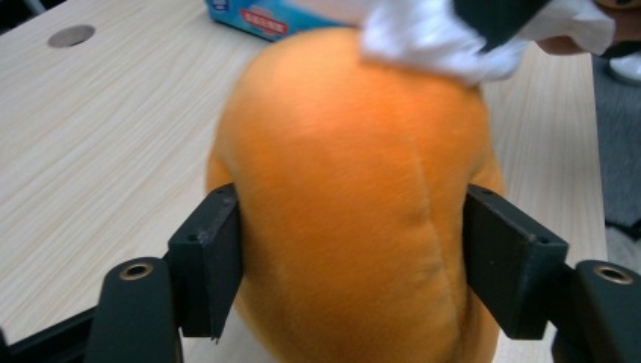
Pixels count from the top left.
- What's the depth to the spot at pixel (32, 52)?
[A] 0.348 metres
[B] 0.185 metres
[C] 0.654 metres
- [A] 0.348 metres
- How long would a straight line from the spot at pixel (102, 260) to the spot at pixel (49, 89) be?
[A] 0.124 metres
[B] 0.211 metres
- [B] 0.211 metres
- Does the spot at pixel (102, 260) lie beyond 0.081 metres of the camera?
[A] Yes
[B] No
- [A] Yes
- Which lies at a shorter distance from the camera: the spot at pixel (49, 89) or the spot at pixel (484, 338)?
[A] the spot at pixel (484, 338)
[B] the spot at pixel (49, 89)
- [A] the spot at pixel (484, 338)
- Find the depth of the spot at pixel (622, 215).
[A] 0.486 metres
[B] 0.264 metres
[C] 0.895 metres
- [C] 0.895 metres
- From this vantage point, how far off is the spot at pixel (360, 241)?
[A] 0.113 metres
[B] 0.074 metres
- [B] 0.074 metres
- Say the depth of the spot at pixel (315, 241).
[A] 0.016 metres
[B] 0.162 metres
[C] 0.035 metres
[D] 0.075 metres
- [D] 0.075 metres
